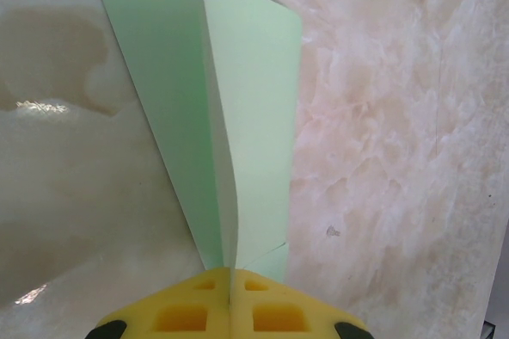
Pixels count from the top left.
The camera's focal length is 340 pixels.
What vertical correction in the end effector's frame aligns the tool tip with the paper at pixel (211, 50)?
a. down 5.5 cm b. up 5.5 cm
b.
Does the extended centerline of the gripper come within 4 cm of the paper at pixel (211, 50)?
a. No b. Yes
a.
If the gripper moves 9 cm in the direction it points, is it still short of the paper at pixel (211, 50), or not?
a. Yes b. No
b.
